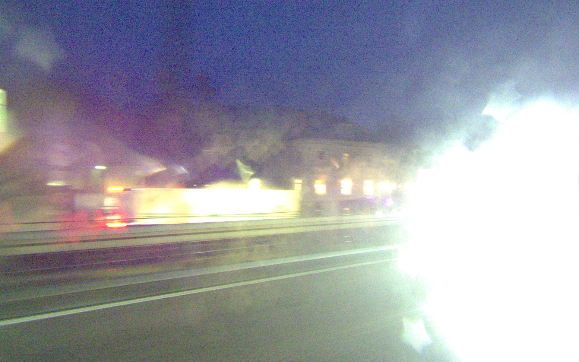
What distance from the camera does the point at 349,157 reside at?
4421 centimetres

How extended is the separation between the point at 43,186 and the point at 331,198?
94.0 ft

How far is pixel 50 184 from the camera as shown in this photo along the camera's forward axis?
75.8 feet

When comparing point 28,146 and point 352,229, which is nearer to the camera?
point 352,229

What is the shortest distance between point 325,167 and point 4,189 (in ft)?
103

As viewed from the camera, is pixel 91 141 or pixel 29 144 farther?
pixel 91 141

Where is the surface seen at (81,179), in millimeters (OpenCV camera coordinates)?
(-23478, -436, 33202)

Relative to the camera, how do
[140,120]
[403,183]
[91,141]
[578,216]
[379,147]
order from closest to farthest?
[578,216], [140,120], [379,147], [403,183], [91,141]

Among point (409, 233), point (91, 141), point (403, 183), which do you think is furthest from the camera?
point (91, 141)

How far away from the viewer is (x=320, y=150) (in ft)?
139

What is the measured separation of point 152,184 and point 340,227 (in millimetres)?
21792

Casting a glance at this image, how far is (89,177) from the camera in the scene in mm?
36678

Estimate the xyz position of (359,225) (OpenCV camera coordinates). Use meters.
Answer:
(1.67, 1.00, 7.32)

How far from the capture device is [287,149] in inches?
1805

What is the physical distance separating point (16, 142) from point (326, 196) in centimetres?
3337

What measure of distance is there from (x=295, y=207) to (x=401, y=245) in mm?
19302

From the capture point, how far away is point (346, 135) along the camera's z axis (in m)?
43.8

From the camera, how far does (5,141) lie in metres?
21.8

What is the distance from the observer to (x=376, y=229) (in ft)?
25.6

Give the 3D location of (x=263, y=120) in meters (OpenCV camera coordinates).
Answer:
(-2.50, -5.23, 25.88)

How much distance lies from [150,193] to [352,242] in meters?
21.8

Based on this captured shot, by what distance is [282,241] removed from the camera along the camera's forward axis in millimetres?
26461
